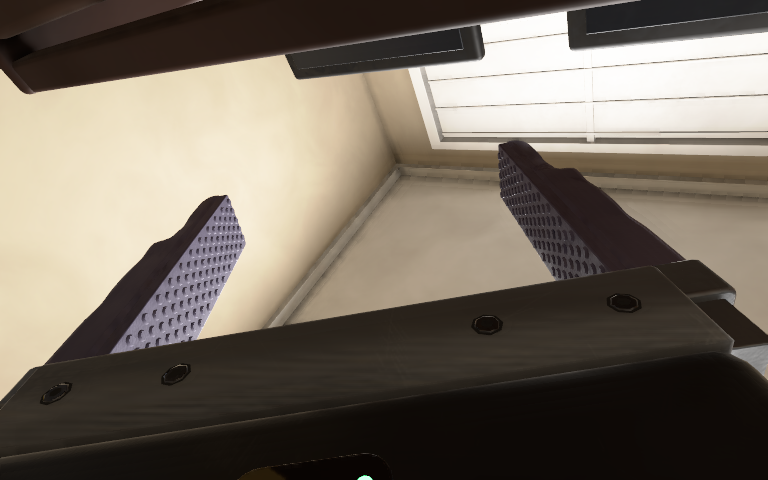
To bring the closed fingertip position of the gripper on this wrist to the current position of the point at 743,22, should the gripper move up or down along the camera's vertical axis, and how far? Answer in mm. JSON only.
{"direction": "up", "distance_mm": 271}

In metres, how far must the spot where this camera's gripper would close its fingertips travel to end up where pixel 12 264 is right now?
1.928

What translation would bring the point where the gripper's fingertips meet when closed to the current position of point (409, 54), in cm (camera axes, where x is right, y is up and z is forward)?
(5.8, 35.0, 69.9)

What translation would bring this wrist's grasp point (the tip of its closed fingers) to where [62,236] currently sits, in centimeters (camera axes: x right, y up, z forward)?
(-122.1, -0.5, 151.5)

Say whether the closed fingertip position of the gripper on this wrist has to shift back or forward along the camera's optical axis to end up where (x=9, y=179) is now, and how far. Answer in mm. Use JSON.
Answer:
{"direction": "forward", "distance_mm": 1363}

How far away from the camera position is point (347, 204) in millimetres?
3018

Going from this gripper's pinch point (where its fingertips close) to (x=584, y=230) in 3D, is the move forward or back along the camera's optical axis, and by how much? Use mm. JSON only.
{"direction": "back", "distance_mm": 76}

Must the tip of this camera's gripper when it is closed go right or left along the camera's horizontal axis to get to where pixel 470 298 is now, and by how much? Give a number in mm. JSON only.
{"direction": "right", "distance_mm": 22}

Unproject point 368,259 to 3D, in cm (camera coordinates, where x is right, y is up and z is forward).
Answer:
(-9.8, -12.4, 282.0)

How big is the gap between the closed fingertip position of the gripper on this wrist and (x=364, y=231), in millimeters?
2867

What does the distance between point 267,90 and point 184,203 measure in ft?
2.479

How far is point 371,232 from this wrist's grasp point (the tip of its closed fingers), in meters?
2.831

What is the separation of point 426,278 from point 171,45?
8.069 feet

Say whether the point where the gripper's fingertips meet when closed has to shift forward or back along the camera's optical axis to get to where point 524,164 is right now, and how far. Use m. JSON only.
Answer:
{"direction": "back", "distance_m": 0.033}

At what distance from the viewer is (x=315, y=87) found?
263.9 centimetres

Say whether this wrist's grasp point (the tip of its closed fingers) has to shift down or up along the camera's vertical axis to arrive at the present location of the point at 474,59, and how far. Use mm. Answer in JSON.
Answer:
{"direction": "up", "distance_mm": 316}

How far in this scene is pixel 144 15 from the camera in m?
0.197

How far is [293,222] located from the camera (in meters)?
2.644

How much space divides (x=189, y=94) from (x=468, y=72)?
1471 mm

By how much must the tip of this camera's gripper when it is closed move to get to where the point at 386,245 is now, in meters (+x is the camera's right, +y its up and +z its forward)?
(0.024, -0.054, 2.678)
